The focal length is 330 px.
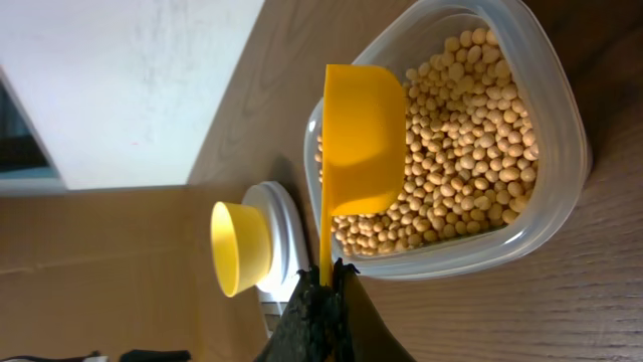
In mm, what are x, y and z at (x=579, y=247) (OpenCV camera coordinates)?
(127, 33, 157)

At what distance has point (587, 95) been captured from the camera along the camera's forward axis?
153 mm

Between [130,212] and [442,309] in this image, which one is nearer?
[442,309]

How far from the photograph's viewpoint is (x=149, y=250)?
1.061 meters

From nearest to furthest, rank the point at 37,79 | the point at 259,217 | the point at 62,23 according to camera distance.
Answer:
the point at 259,217 < the point at 62,23 < the point at 37,79

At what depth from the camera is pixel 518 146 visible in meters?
0.143

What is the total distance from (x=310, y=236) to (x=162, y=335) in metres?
0.881

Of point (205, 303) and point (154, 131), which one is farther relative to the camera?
point (205, 303)

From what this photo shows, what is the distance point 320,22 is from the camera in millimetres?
350

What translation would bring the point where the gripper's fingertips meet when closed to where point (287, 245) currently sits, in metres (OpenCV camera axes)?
(-0.035, 0.043, 0.286)

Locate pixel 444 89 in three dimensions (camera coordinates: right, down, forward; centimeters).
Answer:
(6.7, -4.7, 17.2)

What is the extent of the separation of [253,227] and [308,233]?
0.066 meters

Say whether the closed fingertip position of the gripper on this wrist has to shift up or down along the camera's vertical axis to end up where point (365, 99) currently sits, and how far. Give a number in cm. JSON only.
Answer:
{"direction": "up", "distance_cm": 6.3}

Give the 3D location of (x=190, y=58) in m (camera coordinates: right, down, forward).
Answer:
(-0.222, -0.209, 0.564)

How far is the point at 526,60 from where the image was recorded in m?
0.108

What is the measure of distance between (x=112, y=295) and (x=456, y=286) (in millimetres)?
1076

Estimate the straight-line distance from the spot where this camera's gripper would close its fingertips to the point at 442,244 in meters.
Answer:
0.078

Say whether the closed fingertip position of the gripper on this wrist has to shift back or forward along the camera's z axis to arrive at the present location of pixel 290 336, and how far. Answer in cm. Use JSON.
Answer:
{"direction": "back", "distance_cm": 3.0}

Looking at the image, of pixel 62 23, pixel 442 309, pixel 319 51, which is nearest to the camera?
pixel 442 309

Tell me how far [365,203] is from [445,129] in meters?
0.088

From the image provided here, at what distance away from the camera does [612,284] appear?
147 millimetres

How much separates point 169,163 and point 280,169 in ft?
2.114

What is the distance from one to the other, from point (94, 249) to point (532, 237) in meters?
1.178

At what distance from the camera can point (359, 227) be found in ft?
0.665

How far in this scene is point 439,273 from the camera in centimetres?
14.6

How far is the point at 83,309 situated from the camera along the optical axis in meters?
0.930

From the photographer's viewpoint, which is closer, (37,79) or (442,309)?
(442,309)
